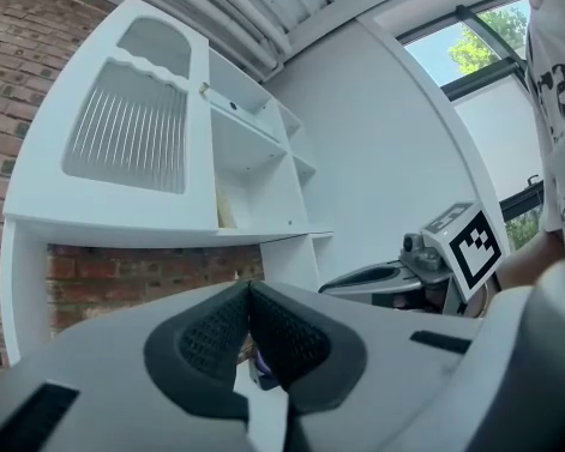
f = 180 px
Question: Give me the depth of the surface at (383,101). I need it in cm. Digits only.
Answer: 89.8

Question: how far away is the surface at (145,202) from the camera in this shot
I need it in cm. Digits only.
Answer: 20.6

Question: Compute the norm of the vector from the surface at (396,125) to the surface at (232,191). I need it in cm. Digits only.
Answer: 98.3

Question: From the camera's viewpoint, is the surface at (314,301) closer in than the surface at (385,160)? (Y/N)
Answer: Y.

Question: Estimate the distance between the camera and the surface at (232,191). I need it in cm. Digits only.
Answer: 72.8

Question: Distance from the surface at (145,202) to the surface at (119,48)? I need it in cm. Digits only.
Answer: 33.4

